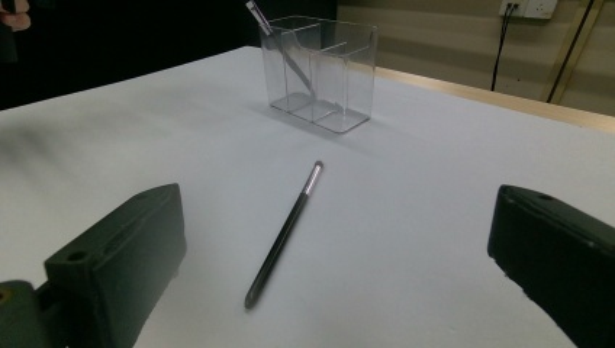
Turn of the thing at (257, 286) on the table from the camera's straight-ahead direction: 32 deg
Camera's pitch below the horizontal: 36 deg
